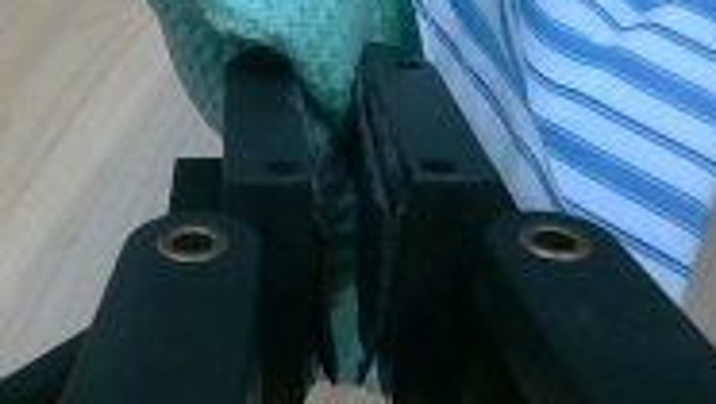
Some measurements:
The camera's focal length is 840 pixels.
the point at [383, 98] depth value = 9.6 cm
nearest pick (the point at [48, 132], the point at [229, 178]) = the point at [229, 178]
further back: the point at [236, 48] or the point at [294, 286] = the point at [236, 48]
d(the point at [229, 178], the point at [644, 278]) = 3.8 cm
